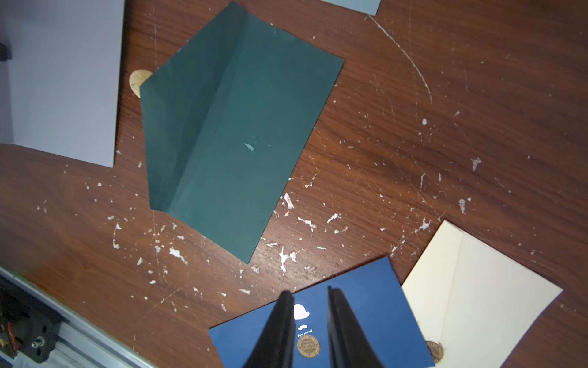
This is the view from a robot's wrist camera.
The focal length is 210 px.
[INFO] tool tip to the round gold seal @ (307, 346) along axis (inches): 2.4
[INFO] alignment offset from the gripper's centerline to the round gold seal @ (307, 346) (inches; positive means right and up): (0.3, -6.1)
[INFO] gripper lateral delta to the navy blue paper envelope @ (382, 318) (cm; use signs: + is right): 8.1
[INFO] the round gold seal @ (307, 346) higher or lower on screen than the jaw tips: lower
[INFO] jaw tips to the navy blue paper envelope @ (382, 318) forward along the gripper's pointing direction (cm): 6.7
